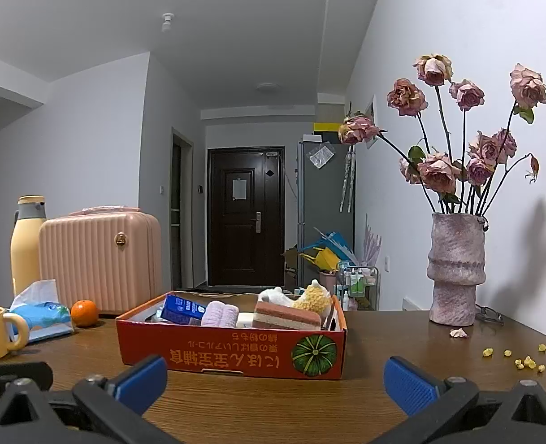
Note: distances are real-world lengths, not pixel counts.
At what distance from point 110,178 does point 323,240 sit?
6.754 ft

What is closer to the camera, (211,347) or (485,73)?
(211,347)

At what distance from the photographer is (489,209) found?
821 mm

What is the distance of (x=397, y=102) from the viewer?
22.30 inches

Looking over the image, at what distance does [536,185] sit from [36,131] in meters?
4.097

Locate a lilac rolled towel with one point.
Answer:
(221,316)

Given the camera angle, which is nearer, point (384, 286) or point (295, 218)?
point (384, 286)

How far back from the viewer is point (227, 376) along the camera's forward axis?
41.0 centimetres

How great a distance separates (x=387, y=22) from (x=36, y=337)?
7.492ft

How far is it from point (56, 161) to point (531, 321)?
3.788 metres

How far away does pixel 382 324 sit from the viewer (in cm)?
64.9

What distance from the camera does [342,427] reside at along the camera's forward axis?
288 mm

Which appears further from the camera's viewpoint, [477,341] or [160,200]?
[160,200]

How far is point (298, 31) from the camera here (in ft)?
8.984

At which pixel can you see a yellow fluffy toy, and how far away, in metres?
(314, 297), 0.555 metres

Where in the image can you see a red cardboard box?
(231,353)

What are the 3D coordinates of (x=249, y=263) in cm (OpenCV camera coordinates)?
(-36.2, 64.0, 509.7)

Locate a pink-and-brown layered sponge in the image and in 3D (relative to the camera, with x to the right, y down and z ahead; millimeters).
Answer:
(287,317), at (21, 135, 458)

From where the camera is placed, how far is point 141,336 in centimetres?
42.7

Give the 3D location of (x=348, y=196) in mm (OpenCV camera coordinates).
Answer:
(733, -265, 3236)

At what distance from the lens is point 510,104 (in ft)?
2.219
